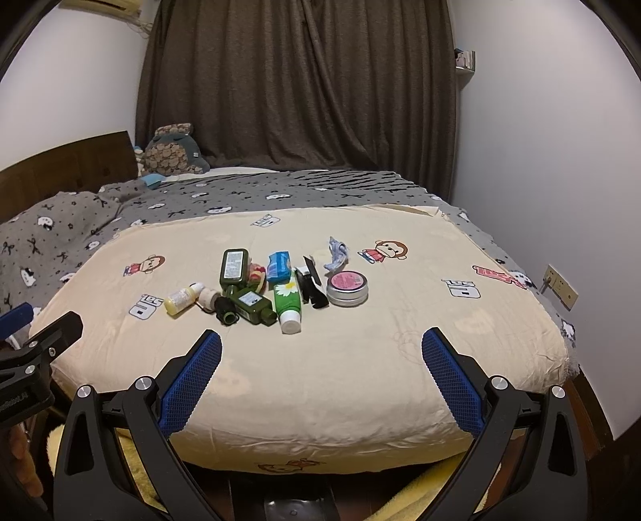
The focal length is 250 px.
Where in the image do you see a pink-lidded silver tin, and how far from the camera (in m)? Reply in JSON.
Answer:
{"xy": [347, 287], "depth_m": 0.383}

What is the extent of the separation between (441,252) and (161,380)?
1.919 feet

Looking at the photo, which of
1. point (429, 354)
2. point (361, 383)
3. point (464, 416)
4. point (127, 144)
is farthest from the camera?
point (127, 144)

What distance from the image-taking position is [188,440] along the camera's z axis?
0.249m

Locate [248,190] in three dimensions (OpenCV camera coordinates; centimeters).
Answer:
(-30.2, -31.4, 99.9)

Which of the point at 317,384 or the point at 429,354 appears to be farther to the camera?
the point at 317,384

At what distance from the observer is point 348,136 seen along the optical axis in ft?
4.896

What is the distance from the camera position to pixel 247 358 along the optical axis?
0.298 m

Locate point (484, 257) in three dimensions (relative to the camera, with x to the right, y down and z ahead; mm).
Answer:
(407, -17, 507)

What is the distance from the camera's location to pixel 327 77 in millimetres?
1306

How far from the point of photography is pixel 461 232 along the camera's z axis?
0.624 meters

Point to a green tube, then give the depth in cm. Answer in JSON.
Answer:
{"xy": [287, 300], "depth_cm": 38.0}

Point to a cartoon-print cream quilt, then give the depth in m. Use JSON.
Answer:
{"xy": [361, 360], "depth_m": 0.296}

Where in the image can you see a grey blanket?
[60, 241]

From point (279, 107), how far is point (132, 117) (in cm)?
123.4

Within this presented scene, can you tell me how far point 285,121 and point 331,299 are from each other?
5.019 ft

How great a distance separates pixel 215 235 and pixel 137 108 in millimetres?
1810

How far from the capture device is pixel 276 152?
1585 millimetres

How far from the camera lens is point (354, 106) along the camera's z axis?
1494mm

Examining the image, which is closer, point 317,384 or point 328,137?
point 317,384

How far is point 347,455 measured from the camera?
252 mm
